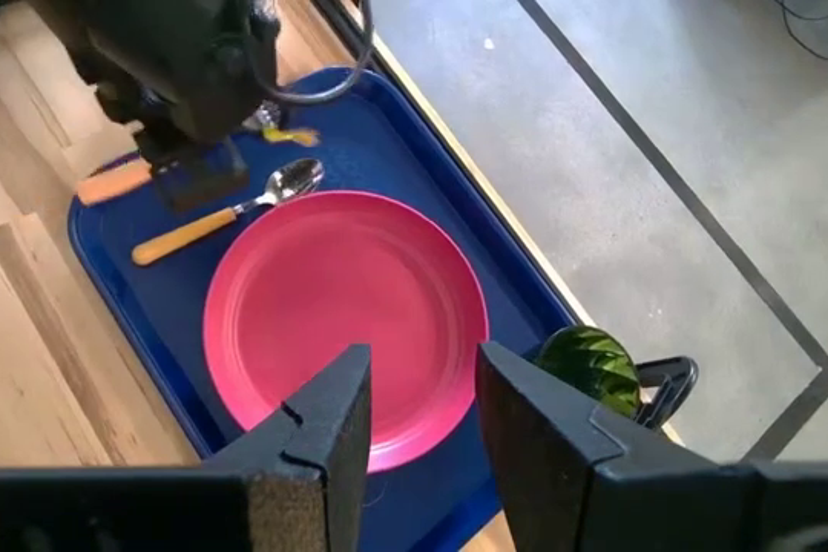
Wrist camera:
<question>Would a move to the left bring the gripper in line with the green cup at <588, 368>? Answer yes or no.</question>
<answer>no</answer>
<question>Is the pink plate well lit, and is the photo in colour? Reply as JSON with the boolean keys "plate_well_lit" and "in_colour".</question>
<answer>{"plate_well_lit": true, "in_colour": true}</answer>
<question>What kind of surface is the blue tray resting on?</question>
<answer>A light wooden tabletop</answer>
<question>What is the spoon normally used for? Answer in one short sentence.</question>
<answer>It is used for eating, stirring or serving food.</answer>
